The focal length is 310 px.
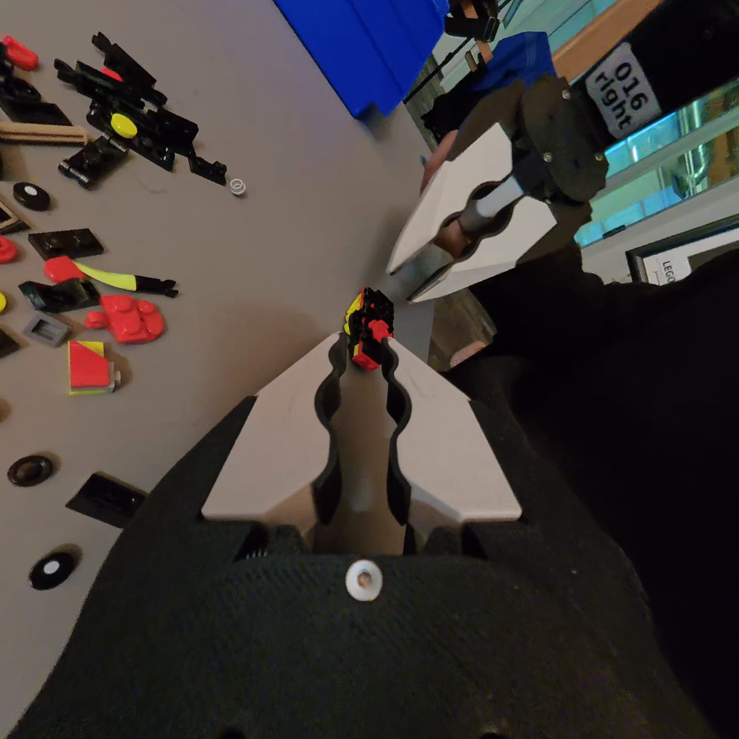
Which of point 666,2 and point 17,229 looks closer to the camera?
point 17,229

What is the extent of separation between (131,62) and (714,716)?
36.2cm

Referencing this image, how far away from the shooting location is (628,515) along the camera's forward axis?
0.575 feet

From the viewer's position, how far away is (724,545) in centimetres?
14.5

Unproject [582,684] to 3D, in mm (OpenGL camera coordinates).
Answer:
(28, -41, -40)

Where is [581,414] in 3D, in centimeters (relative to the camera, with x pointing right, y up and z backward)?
(15.6, -3.3, -22.8)

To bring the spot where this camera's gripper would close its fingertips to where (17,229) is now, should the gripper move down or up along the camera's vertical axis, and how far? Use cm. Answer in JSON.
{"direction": "up", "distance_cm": 2.8}

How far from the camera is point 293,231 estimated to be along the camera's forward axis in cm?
19.0

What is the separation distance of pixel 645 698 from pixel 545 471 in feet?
0.125

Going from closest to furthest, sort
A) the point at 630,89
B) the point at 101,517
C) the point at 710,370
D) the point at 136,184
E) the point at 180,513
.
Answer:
the point at 180,513 → the point at 101,517 → the point at 136,184 → the point at 630,89 → the point at 710,370

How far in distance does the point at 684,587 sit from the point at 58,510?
0.820ft

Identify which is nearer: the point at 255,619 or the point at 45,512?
the point at 255,619

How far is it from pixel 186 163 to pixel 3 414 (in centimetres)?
12.8

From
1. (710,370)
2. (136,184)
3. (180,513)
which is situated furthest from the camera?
(710,370)

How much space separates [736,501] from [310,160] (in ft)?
1.053

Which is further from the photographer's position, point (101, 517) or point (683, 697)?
point (101, 517)

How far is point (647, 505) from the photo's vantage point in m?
0.172

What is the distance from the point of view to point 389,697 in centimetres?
3.9

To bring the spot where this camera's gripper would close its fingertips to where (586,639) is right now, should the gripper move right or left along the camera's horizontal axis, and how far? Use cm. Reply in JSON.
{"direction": "right", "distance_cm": 3.1}

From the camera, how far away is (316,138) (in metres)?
0.246

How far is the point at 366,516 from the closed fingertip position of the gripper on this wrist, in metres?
0.093

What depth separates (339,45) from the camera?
27.1 centimetres

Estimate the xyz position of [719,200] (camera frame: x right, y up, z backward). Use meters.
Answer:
(2.481, 1.198, -2.200)

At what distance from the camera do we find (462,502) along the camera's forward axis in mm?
66

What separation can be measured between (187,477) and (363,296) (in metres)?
0.156

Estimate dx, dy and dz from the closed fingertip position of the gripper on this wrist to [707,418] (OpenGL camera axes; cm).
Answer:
(19.3, -4.2, -2.4)

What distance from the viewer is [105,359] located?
0.093 meters
